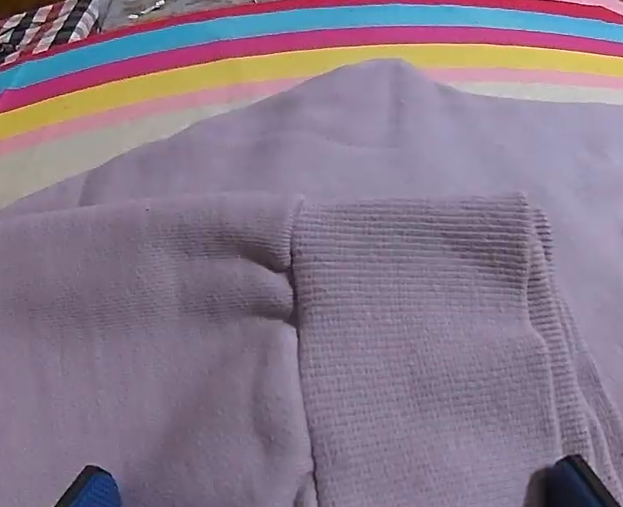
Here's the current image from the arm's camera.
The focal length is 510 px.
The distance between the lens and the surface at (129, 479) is 11 cm.
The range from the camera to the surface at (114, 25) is 101 cm.
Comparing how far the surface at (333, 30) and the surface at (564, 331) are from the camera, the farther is the surface at (333, 30).
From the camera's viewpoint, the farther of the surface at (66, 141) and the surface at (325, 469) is the surface at (66, 141).
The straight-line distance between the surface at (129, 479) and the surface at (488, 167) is 17 cm.
